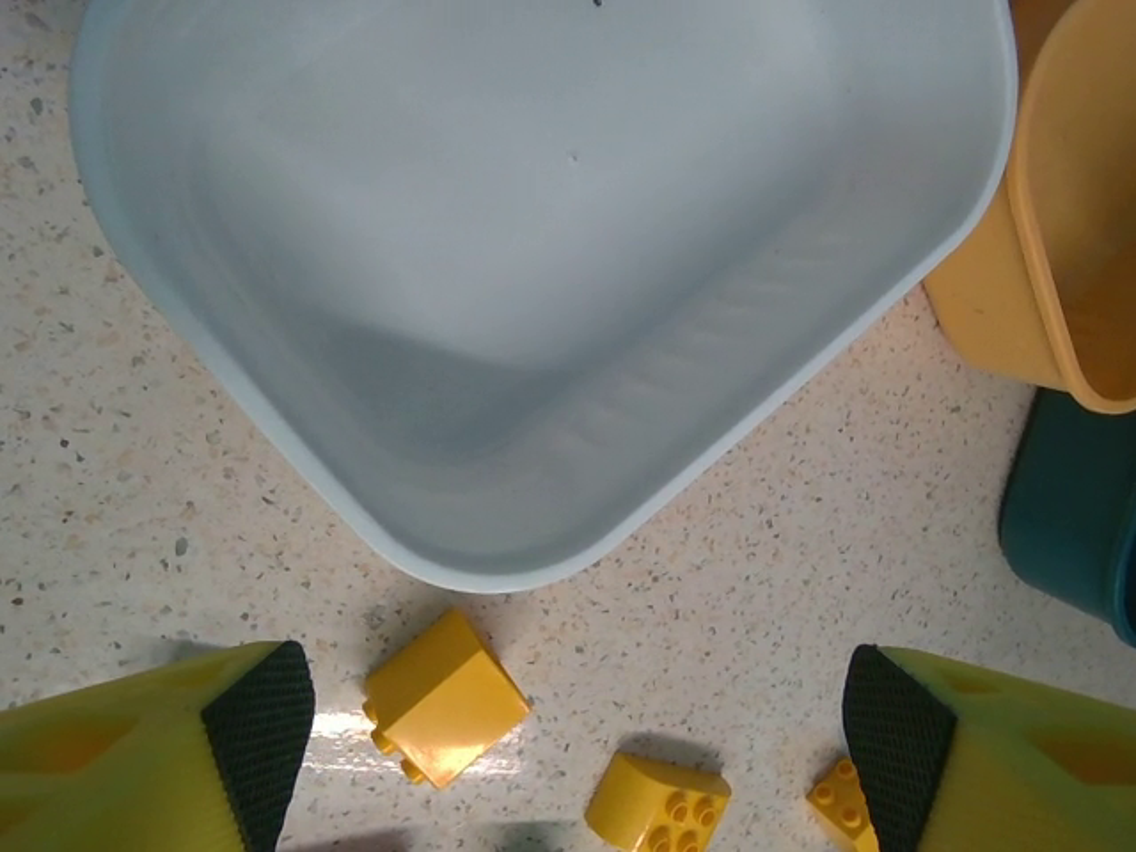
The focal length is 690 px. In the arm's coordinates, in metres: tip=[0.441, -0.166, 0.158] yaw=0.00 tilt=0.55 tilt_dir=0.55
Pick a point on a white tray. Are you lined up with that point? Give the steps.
White tray: pixel (506, 256)
Where the gripper would land: (408, 497)
Gap right in the image ≈ 0.045 m
Gap up in the image ≈ 0.062 m
Image right, in the arm's axes = (cos(yaw), sin(yaw)) = (cos(0.00), sin(0.00)) = (1.000, 0.000)
Image up, in the arm's axes = (-sin(yaw), cos(yaw)) = (0.000, 1.000)
Move = gap right × image right + gap up × image up = 0.045 × (1.000, 0.000) + 0.062 × (0.000, 1.000) = (0.045, 0.062) m
New position = tip + move = (0.441, -0.166) + (0.045, 0.062) = (0.486, -0.104) m
Distance to move = √(0.045² + 0.062²) = 0.077 m
Lined up (within 0.02 m)? 0.077 ≥ 0.02, so no
